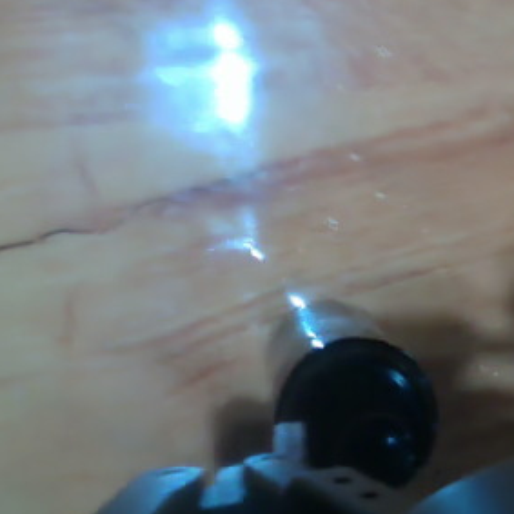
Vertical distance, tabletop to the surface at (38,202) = 0.0 centimetres
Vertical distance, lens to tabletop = 42.4 centimetres
